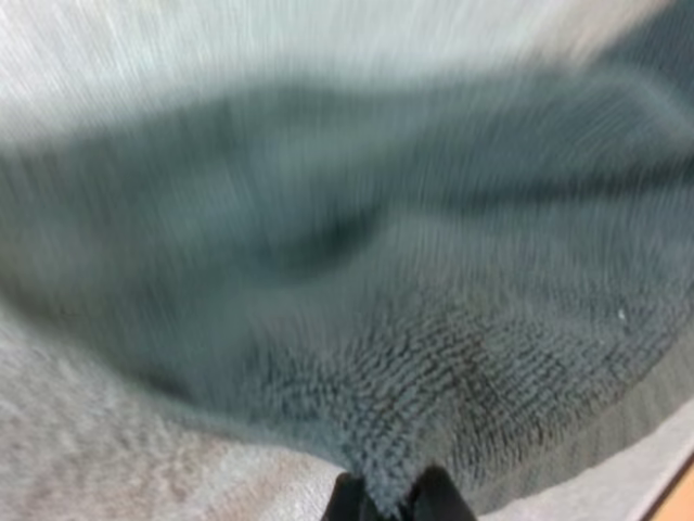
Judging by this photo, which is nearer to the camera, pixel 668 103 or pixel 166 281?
pixel 166 281

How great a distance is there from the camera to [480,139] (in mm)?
230

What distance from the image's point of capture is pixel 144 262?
0.667 feet

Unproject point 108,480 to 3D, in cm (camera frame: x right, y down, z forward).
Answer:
(-7.3, 6.0, 19.3)

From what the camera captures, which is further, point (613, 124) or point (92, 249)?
point (613, 124)

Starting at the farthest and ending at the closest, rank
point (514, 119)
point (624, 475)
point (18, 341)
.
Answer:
point (624, 475) → point (514, 119) → point (18, 341)

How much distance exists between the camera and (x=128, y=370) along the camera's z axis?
0.644 feet

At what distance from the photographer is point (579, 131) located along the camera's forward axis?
0.242 m

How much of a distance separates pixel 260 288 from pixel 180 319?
0.026 meters

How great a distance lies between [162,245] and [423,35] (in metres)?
0.112

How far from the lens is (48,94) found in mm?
197

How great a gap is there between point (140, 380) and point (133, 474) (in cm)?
2.7

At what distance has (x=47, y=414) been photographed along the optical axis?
0.625 ft

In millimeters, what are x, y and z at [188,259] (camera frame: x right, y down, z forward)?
(-54, -4, 205)

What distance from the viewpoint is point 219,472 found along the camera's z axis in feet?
0.649

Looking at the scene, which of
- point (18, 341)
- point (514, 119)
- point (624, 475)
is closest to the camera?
point (18, 341)

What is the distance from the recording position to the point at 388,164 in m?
0.223

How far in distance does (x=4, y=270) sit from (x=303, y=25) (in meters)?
0.118

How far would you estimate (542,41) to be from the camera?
246mm

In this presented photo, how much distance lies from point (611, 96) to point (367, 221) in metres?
0.110

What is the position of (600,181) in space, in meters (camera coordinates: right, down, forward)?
(0.084, -0.032, 0.235)

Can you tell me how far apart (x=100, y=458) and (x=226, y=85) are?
0.390 feet

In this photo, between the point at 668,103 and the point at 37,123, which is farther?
the point at 668,103
